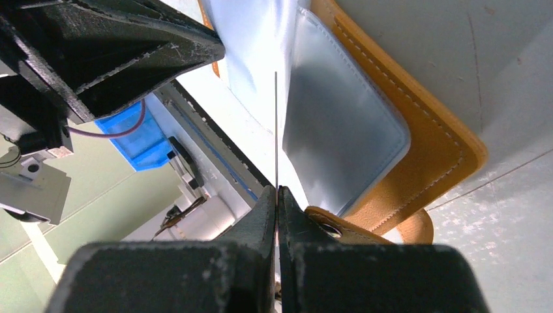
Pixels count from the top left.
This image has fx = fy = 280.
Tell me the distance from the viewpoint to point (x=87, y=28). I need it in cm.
11.5 cm
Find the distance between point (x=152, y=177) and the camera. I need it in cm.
176.8 cm
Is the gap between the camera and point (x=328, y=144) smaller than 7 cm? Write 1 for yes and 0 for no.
0
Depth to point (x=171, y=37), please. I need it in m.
0.137 m
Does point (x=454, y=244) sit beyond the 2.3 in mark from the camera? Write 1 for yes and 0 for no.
1
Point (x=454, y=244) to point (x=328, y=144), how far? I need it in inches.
2.8 in
